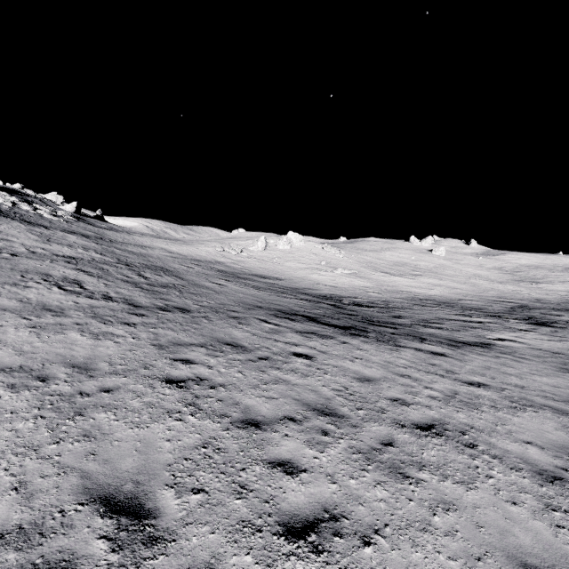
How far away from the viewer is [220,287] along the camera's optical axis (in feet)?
62.0

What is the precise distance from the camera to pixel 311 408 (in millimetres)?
6504

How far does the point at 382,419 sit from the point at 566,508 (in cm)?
311

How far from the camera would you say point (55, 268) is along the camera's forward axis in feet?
47.8

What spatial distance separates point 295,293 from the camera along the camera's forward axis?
2333 cm

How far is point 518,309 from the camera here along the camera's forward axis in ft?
96.2

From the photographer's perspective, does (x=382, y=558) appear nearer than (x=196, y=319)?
Yes

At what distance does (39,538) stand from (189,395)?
315 cm

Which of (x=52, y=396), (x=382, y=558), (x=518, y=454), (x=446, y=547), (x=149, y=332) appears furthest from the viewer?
(x=149, y=332)

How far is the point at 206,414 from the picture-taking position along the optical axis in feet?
18.6

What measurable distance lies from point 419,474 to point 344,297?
70.7 ft

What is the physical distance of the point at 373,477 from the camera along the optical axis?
477 centimetres

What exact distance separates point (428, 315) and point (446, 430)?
56.5 feet

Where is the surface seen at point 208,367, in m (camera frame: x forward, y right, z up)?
(7.56, -2.02, -2.21)

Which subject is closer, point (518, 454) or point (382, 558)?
point (382, 558)

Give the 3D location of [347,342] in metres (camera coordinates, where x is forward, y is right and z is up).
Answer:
(11.66, 2.57, -2.39)

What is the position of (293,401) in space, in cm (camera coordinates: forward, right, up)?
(667, 22, -274)

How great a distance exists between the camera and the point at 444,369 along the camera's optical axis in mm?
10445

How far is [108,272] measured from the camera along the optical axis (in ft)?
53.4

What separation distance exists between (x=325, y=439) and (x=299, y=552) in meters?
2.21

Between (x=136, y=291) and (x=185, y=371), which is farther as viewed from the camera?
(x=136, y=291)

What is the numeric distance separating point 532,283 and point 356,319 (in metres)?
57.7

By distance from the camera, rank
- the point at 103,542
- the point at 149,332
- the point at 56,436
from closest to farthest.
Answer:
the point at 103,542 < the point at 56,436 < the point at 149,332
